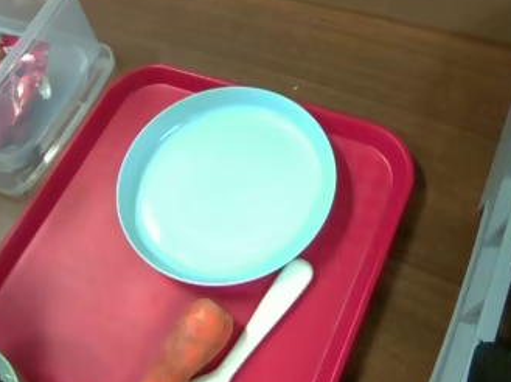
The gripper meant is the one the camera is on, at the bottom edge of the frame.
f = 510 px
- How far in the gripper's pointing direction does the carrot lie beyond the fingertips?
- Roughly 19.8cm ahead of the tips.
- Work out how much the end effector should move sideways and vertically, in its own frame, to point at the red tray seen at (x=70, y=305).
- Shift 13.2cm to the left and 19.3cm down.
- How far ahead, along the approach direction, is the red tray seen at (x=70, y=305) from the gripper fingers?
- Estimated 26.0cm.
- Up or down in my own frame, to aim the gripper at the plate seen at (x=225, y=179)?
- The gripper should go down.
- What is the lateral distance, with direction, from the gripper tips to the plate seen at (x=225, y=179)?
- Something like 0.5cm to the left.
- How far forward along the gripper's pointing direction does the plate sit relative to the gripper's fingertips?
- It's 32.4cm.
